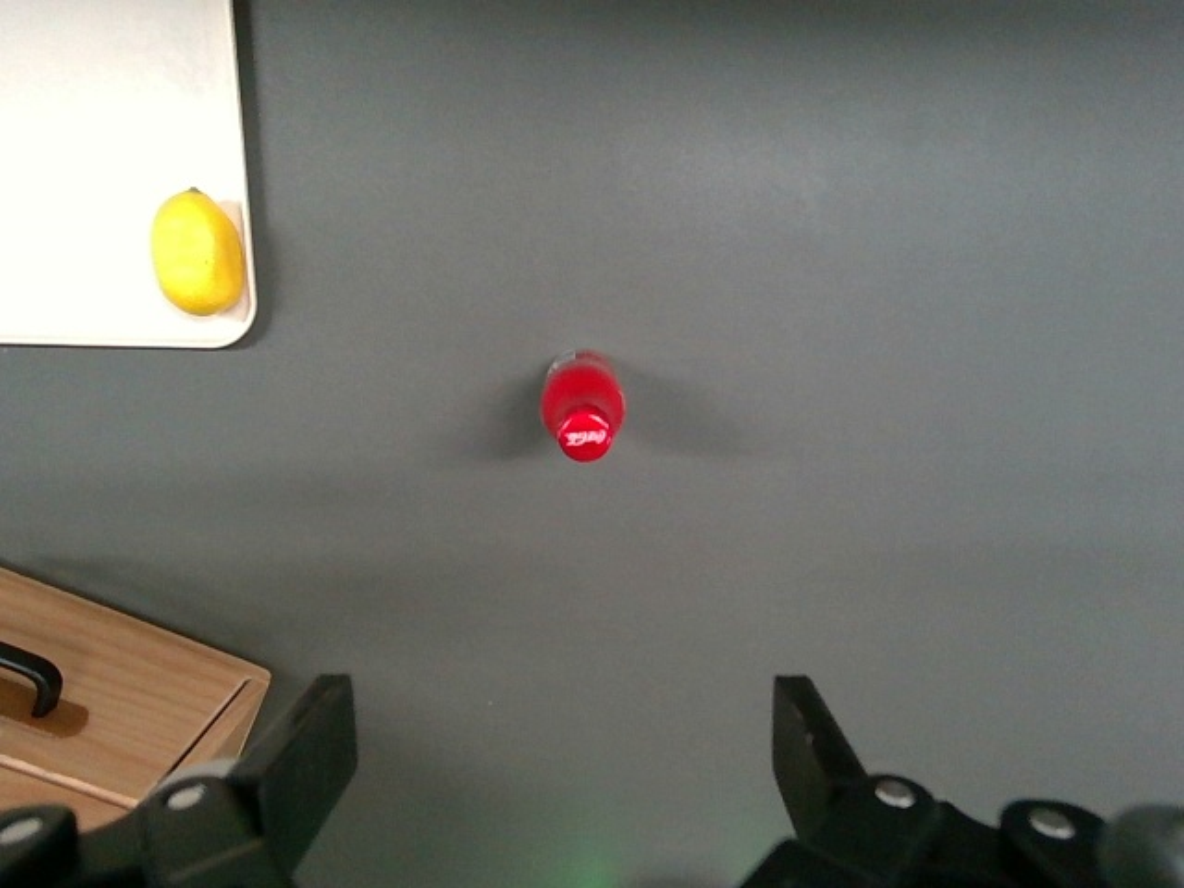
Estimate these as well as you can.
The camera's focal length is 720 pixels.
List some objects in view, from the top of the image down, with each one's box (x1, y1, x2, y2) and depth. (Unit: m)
1. white tray: [0, 0, 257, 348], 0.486 m
2. yellow lemon: [152, 189, 244, 314], 0.468 m
3. red bottle: [540, 350, 625, 462], 0.393 m
4. wooden drawer box: [0, 570, 270, 829], 0.493 m

